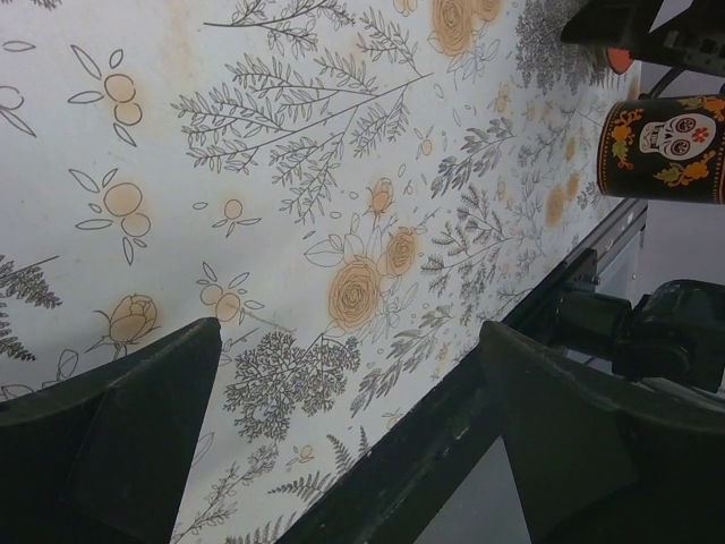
Operator: Is pixel <632, 442> nearer the camera than pixel <442, 251> is? Write 1 for yes and 0 for no.
Robot: 1
Operator: I need to know: is pixel <135, 95> nearer the camera than pixel <296, 201> is? Write 1 for yes and 0 for no.
Robot: 1
Operator: Depth-wise, pixel <372, 256> or pixel <621, 44>: which comes first?
Robot: pixel <372, 256>
Operator: So how far away from us is pixel <327, 52> in this picture?
Robot: 201 millimeters
